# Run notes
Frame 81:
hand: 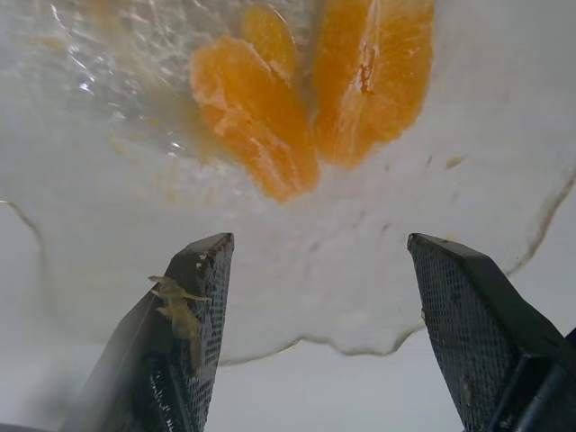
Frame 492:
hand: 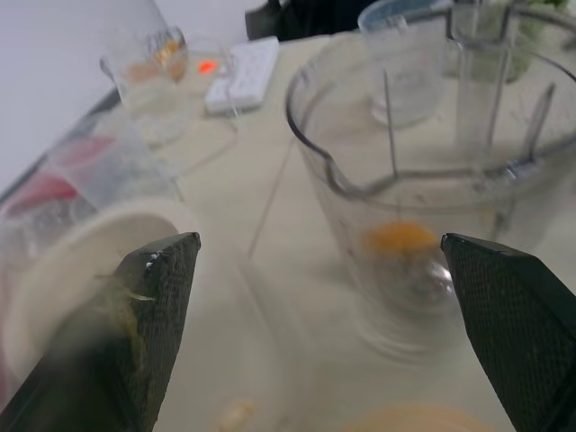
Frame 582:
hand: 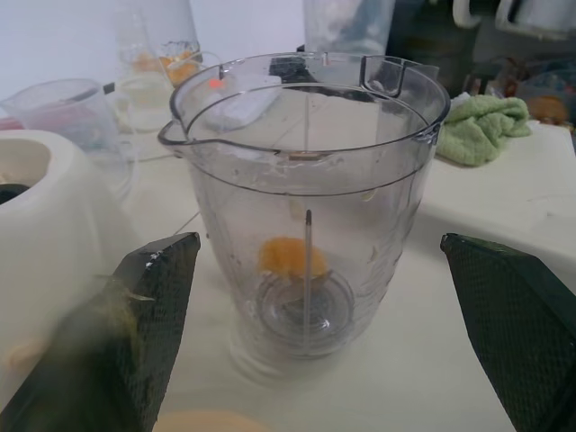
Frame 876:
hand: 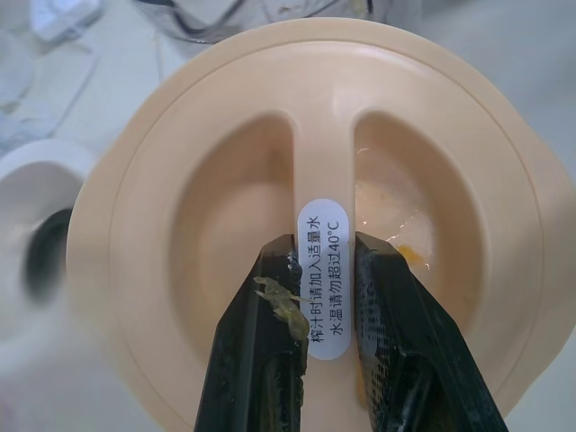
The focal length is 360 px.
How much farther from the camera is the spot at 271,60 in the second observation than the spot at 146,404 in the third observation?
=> 493 mm
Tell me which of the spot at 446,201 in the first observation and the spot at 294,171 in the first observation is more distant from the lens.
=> the spot at 446,201 in the first observation
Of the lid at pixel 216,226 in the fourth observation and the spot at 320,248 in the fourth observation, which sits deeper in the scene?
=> the lid at pixel 216,226 in the fourth observation
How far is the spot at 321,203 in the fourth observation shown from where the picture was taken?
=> 94 mm
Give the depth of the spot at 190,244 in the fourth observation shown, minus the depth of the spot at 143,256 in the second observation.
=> 37 mm
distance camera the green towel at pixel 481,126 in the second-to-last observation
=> 448 mm
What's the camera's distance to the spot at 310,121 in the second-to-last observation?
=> 224 mm
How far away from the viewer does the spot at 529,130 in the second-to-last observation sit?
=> 495 mm
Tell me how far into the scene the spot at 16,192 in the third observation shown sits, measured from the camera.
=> 193 mm
